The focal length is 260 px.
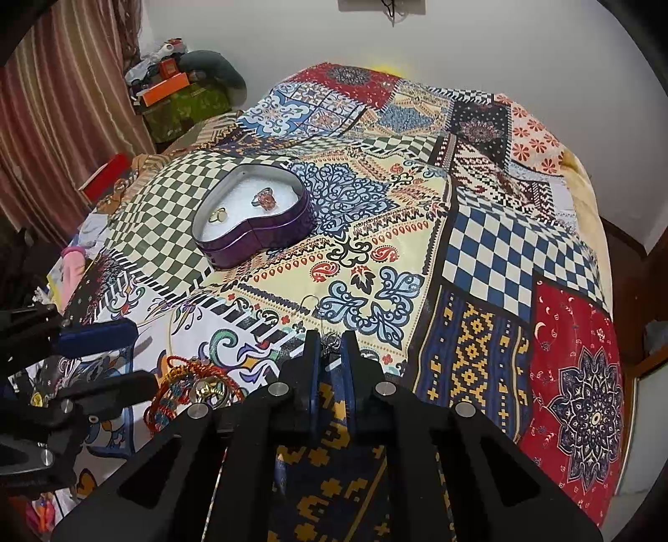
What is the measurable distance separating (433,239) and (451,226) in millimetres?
21

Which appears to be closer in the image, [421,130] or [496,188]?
[496,188]

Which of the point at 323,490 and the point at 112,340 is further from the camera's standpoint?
the point at 112,340

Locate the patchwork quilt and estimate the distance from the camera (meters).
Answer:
(492, 250), 0.167 meters

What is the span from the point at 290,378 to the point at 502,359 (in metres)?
0.14

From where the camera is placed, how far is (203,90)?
3.733ft

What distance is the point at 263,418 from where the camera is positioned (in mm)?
65

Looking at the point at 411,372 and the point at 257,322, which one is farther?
the point at 257,322

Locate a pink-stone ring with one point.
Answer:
(264, 199)

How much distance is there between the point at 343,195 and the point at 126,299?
0.746 ft

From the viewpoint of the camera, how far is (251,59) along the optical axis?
110.0 cm

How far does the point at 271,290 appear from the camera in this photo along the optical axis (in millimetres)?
148

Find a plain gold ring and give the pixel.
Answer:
(218, 215)

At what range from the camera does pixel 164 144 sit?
1.33 meters

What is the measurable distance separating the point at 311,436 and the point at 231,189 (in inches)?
8.81

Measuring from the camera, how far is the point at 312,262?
6.15 inches

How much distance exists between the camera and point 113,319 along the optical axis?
0.576 feet

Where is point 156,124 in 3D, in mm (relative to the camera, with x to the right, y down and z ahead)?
(-1090, -974, 1181)

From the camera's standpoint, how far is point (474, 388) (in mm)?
118

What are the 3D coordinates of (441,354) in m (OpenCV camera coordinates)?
(0.066, 0.044, 0.131)
